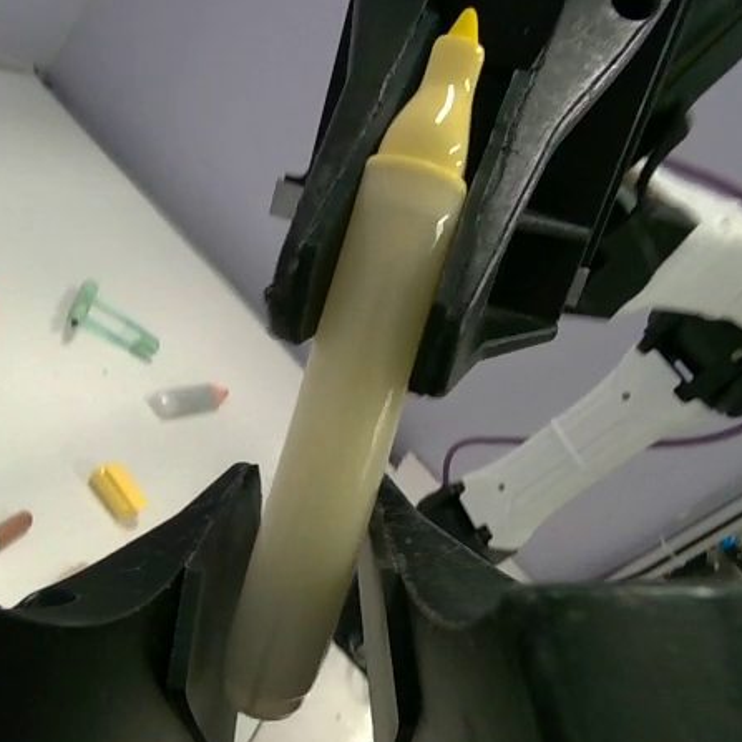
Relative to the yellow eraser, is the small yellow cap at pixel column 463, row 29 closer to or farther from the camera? closer
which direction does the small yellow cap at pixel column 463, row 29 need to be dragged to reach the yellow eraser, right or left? left
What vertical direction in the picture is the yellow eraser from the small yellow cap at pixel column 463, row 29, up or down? down
